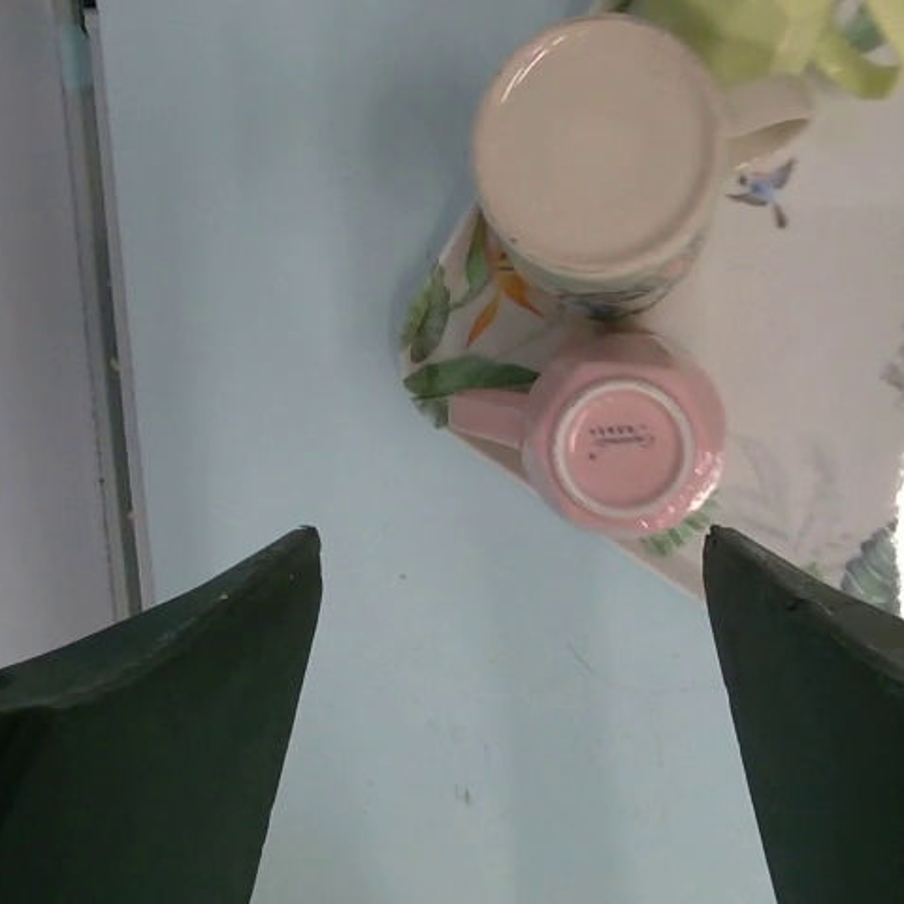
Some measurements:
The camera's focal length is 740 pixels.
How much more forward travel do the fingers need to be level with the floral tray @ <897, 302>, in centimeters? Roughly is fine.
In the pointing direction, the distance still to close between the jaws and the floral tray @ <897, 302> is 19 cm.
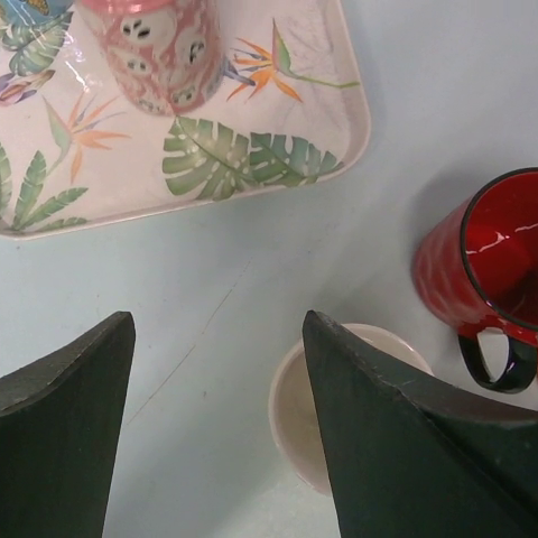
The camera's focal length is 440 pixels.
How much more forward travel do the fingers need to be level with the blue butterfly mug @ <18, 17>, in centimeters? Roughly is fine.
In the pointing direction, the distance still to close between the jaws and the blue butterfly mug @ <18, 17> is 32 cm.
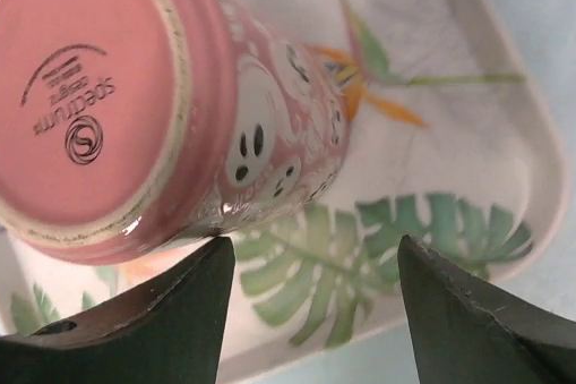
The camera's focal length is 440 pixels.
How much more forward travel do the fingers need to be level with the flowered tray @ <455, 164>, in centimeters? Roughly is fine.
In the pointing direction, the distance still to close between the jaws and the flowered tray @ <455, 164> is 5 cm.
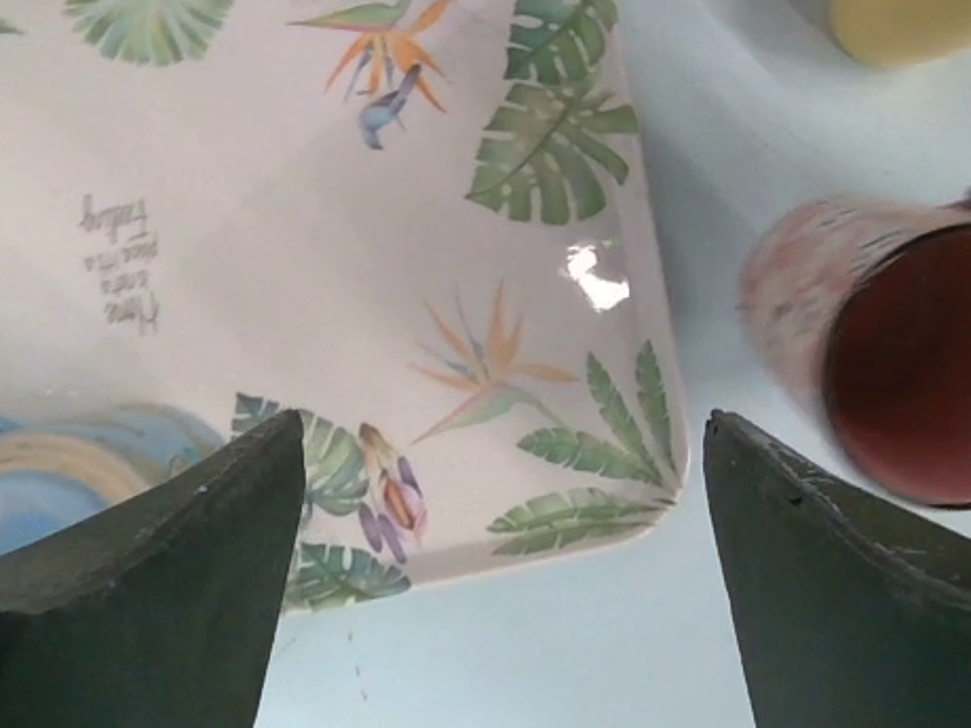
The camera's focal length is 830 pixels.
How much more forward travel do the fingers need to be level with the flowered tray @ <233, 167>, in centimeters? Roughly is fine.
In the pointing direction, the distance still to close between the jaws and the flowered tray @ <233, 167> is 21 cm.
